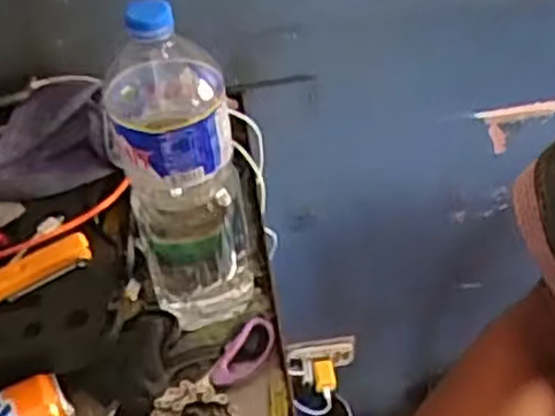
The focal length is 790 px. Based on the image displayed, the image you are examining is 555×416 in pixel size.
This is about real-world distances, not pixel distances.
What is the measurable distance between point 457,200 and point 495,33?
0.284 metres

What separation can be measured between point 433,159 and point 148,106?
550mm

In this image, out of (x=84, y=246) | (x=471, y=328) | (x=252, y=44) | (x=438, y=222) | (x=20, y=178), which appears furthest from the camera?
(x=471, y=328)

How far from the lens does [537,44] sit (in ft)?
3.214

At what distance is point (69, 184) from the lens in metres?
0.762

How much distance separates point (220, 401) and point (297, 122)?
46.1 centimetres

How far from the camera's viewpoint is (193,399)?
660mm

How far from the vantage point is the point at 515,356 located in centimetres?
45.4

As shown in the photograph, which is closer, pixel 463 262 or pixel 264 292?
pixel 264 292

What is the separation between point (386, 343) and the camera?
4.479ft

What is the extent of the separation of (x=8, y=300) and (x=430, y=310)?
0.822m

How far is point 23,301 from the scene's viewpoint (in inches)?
26.74

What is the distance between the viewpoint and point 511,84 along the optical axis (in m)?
1.013

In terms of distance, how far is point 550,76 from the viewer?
1017 mm

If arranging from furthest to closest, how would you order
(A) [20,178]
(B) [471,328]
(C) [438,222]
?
1. (B) [471,328]
2. (C) [438,222]
3. (A) [20,178]

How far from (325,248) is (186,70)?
59.8cm

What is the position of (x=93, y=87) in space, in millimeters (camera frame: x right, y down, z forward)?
(-187, -123, 821)

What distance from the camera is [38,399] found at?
0.626 meters

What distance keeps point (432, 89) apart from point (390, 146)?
0.103m

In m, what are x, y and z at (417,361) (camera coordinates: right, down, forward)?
(0.253, 0.276, 1.411)

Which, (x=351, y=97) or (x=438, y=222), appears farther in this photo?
(x=438, y=222)

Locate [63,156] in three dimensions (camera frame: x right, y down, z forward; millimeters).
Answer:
(-203, -49, 770)
